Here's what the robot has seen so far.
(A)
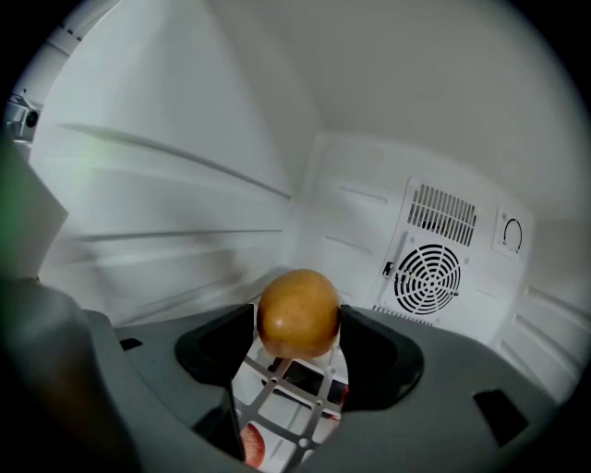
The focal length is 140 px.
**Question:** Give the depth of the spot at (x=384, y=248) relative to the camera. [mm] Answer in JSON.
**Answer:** {"value_mm": 136}

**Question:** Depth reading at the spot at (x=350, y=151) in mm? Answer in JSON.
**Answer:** {"value_mm": 144}

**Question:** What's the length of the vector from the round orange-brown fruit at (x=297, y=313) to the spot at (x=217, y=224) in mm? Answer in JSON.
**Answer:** {"value_mm": 80}

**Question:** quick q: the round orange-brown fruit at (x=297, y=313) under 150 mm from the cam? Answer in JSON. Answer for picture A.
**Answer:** {"value": true}

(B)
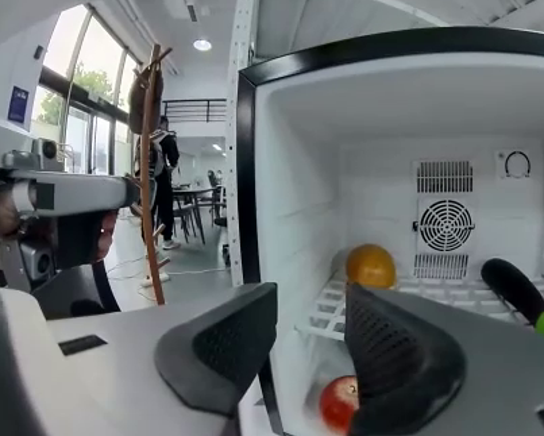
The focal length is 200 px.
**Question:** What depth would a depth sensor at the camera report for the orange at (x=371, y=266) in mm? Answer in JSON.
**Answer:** {"value_mm": 244}

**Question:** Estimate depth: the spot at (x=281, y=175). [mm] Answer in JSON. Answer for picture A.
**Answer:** {"value_mm": 127}

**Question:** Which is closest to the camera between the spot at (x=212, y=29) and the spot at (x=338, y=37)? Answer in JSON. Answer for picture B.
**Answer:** {"value": "spot at (x=338, y=37)"}

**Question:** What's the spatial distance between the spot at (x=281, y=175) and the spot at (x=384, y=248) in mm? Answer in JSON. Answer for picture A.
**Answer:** {"value_mm": 131}

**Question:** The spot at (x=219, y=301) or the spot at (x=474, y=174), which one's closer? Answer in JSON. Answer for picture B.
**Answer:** {"value": "spot at (x=219, y=301)"}

